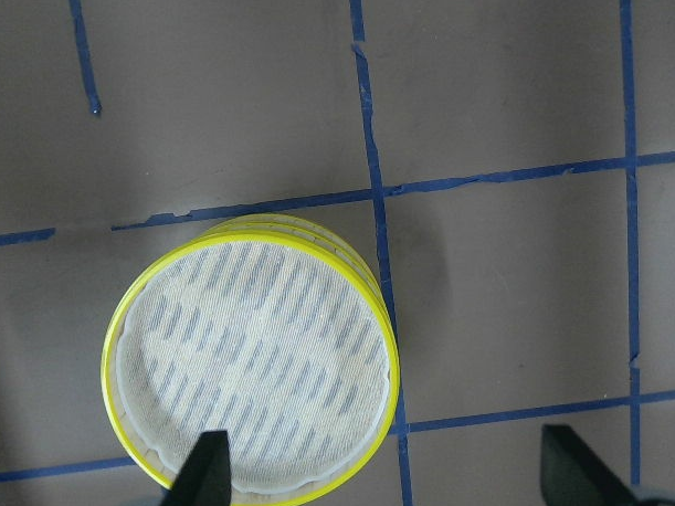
Pixel (x=496, y=22) is at a depth of 45 cm.
The camera's distance to pixel (x=34, y=21) comes out to 45 cm.
The distance separating pixel (x=133, y=492) and pixel (x=434, y=348) is roughly 34 cm.
From where the picture was taken, pixel (x=66, y=118) is about 46 cm away.
The depth at pixel (x=621, y=391) is 51 cm.
The distance of pixel (x=66, y=118) from pixel (x=539, y=350) is about 49 cm.
Measured from the camera, pixel (x=133, y=492) is 53 cm away.
The segment joining pixel (x=621, y=391) and pixel (x=34, y=21) has a length of 65 cm.
